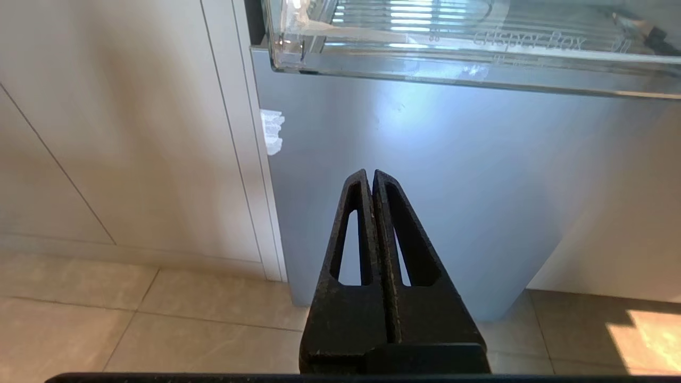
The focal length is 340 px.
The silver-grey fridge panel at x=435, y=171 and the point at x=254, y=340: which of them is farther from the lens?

the point at x=254, y=340

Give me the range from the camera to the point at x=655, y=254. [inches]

32.3 inches

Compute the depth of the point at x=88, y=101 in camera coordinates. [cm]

68.0 centimetres

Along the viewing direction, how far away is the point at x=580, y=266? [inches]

35.0 inches

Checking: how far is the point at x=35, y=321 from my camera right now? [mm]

989 millimetres

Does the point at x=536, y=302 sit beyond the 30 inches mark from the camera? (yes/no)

yes

